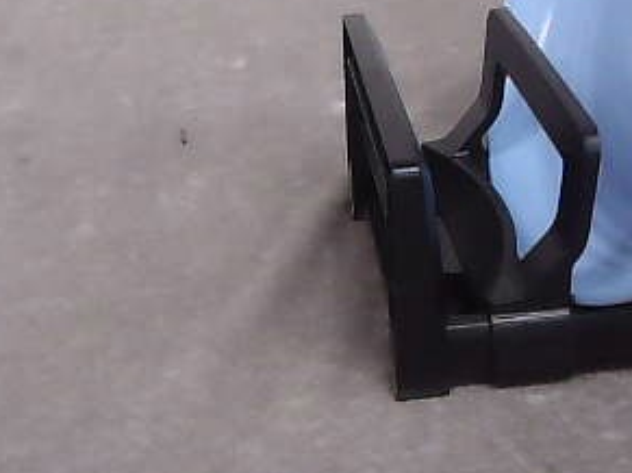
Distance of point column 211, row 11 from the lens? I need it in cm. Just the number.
60.3
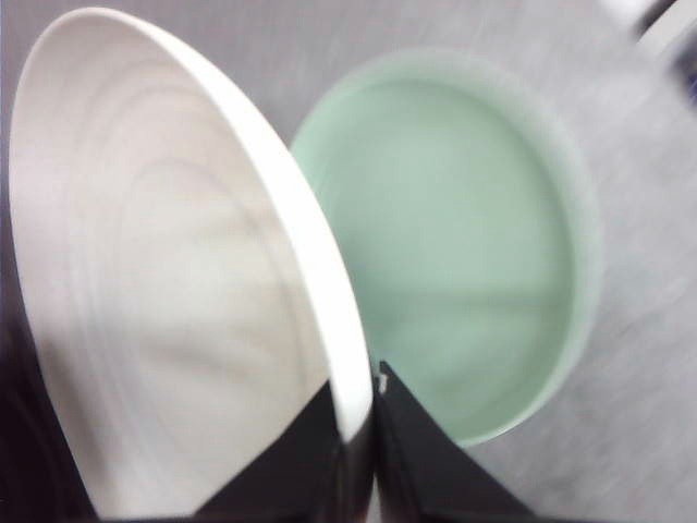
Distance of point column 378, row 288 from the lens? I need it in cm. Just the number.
30.5
